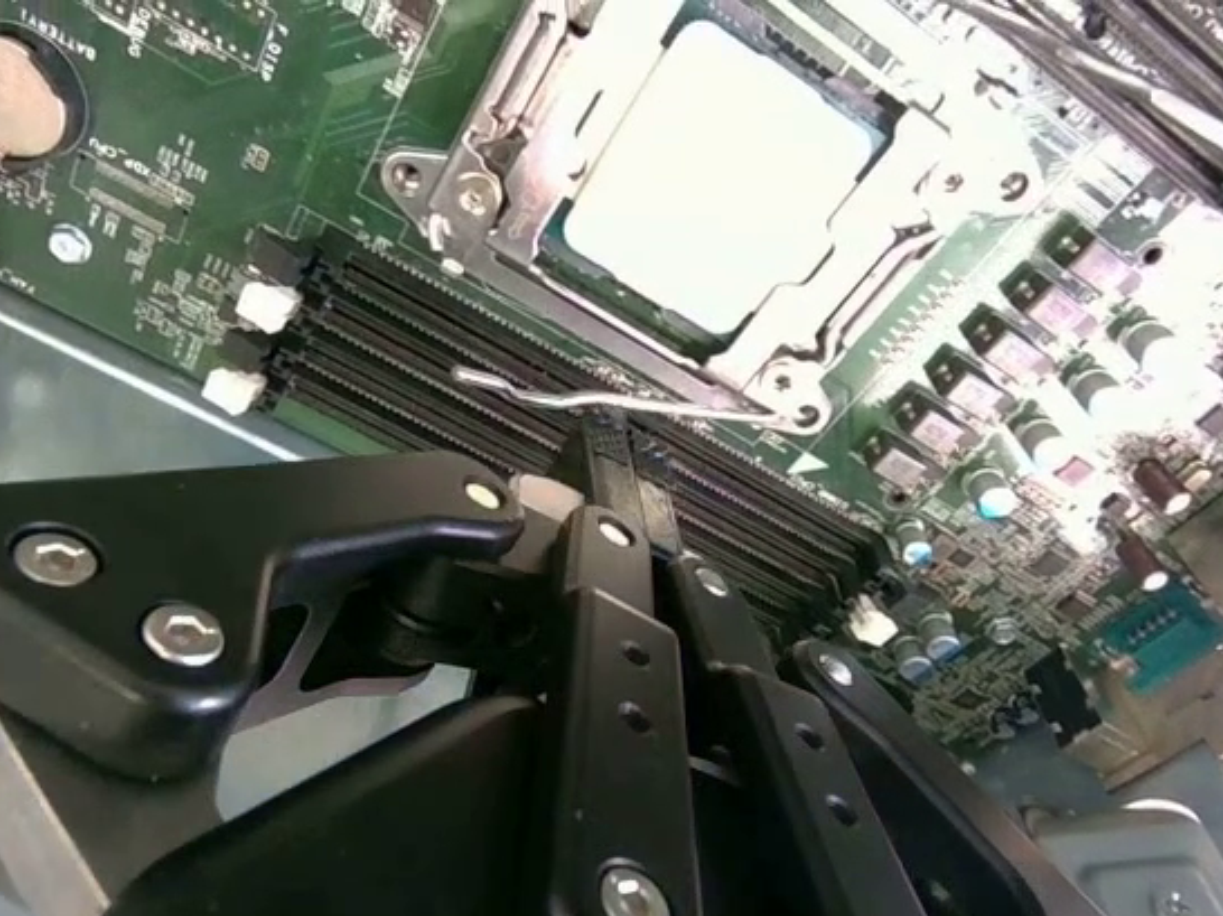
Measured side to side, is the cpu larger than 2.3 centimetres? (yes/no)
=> yes
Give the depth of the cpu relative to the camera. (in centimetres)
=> 15.1
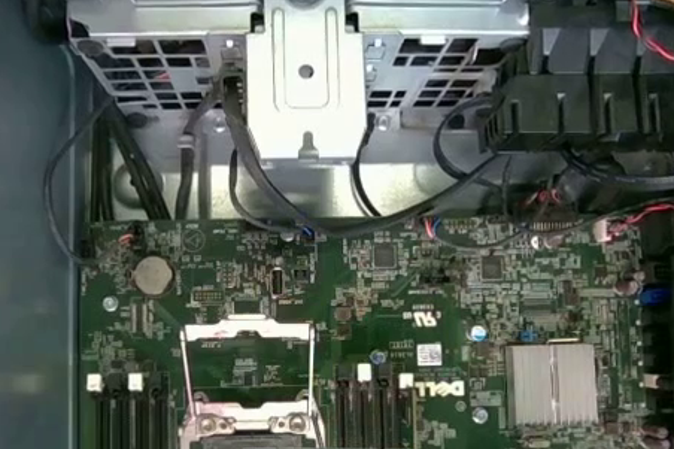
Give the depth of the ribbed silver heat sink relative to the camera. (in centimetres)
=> 30.5
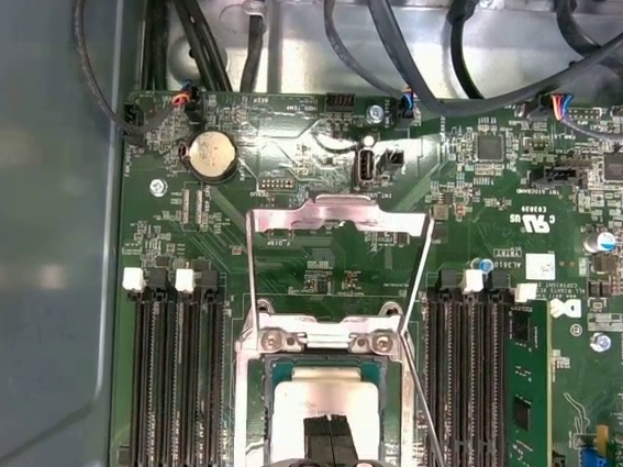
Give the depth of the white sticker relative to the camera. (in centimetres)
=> 19.1
